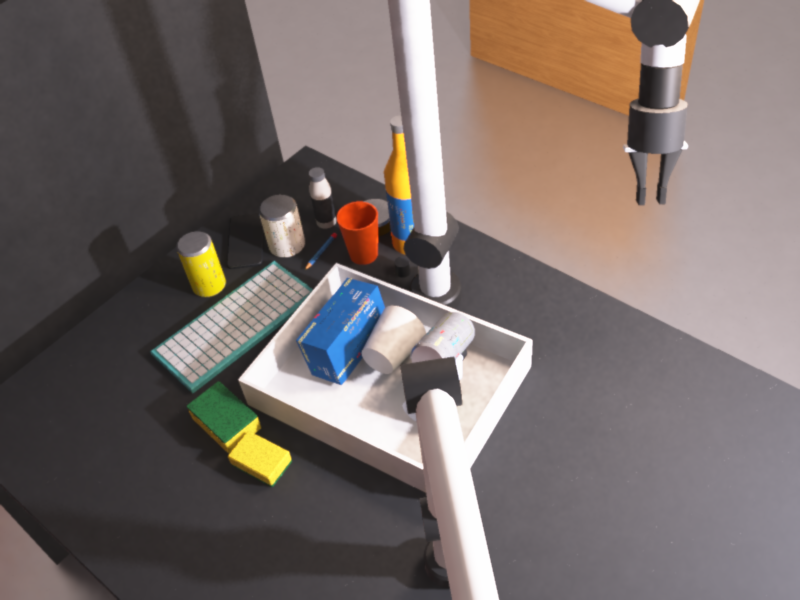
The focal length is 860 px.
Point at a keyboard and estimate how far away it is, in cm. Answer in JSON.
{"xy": [232, 326], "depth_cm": 160.2}
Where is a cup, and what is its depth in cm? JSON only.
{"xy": [392, 339], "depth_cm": 146.8}
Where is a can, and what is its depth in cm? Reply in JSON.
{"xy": [445, 338], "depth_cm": 139.2}
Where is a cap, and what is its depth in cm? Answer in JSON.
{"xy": [402, 266], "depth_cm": 164.8}
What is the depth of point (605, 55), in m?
2.945
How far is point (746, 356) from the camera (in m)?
2.341
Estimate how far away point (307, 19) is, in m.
3.648
